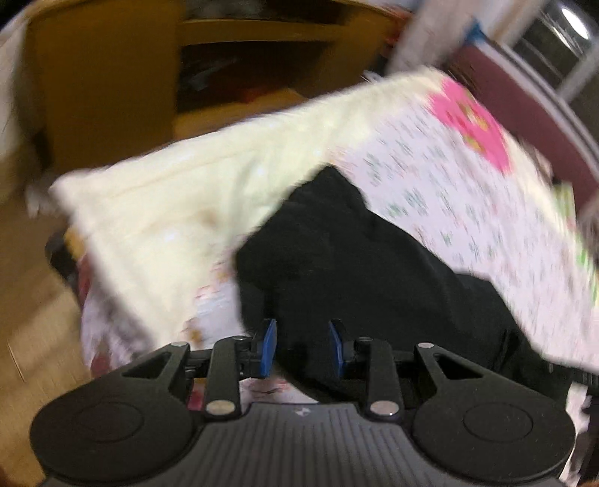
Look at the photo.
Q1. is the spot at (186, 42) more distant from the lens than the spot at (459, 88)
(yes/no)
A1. no

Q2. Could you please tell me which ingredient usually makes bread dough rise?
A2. Yeast

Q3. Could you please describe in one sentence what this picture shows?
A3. A black gripper with two blue-edged fingers is held over a dark piece of fabric lying on a bed with a cream and floral cover, with wooden furniture in the background.

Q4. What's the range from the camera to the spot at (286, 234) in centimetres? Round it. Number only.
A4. 20

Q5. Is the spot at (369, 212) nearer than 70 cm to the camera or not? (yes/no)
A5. yes

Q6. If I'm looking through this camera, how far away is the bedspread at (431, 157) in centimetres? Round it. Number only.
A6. 46

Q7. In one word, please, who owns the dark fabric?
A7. Unknown

